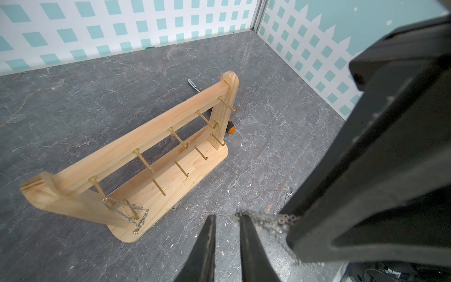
Operator: Say the move that gets the fingers lined up with the metal rod at (x=169, y=129). Answer in m. A rough figure will do.
Robot: Left 0.07 metres, then up 0.01 metres.
Operator: What's the depth of the light-wood jewelry display stand at (x=60, y=193) in this frame, in m? A rough figure will do.
Robot: Roughly 0.12 metres.
Operator: Determine if the end effector, advanced 0.07 metres along its pointing direction, would still be short of the metal rod at (x=169, y=129). Answer yes or no.
Robot: Yes.
Operator: Does reaching the light-wood jewelry display stand at (x=60, y=193) mean moving the hand left or right?
Robot: Left.
